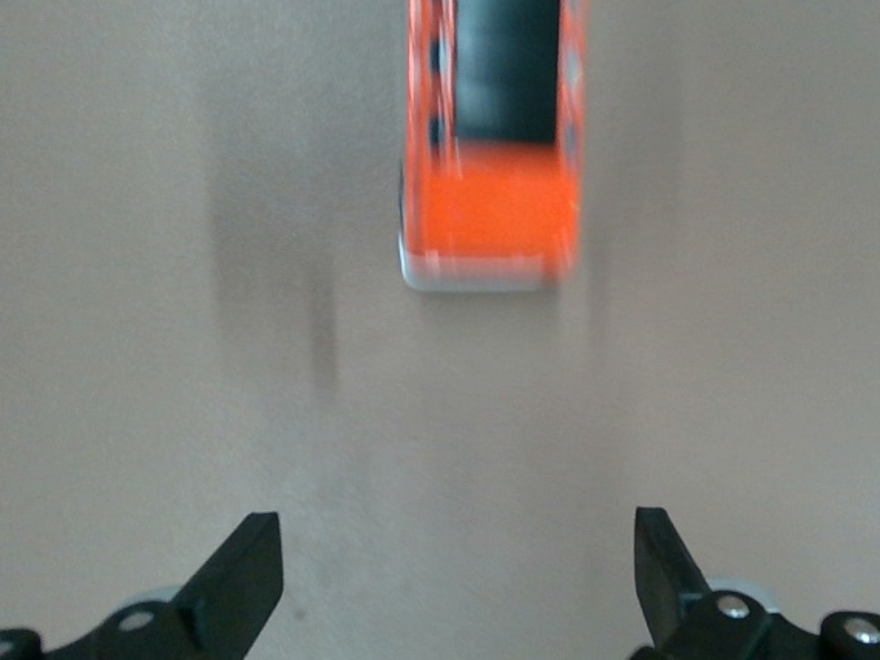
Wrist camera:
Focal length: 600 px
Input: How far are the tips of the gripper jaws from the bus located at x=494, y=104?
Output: 113 millimeters.
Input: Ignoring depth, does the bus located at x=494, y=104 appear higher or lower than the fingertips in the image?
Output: Higher.
